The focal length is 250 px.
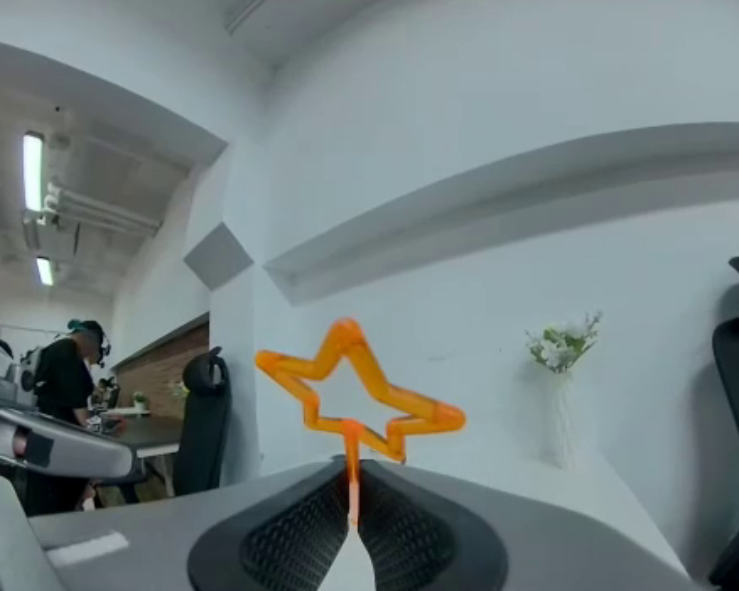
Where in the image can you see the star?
[356,384]

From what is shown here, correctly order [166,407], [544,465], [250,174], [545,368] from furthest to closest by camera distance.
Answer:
[166,407] > [250,174] > [545,368] > [544,465]

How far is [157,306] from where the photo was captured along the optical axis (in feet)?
5.826

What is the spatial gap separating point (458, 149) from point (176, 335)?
2031 mm

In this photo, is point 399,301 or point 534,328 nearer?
point 534,328

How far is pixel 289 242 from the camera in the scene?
874 millimetres

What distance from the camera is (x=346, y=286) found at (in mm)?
898

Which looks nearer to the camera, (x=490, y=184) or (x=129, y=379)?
(x=490, y=184)

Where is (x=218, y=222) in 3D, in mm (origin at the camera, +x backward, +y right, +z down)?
(-872, -560, -292)

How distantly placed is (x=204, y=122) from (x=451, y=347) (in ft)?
4.655

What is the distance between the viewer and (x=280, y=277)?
101.7 centimetres

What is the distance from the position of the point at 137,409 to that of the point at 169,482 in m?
1.043

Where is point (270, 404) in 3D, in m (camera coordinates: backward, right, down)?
(-0.789, -0.343, 0.371)

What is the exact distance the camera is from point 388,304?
79.8 centimetres

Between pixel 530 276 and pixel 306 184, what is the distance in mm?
784

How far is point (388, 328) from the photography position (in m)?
0.779

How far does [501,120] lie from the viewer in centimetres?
57.0

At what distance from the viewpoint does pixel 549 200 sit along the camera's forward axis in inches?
24.17
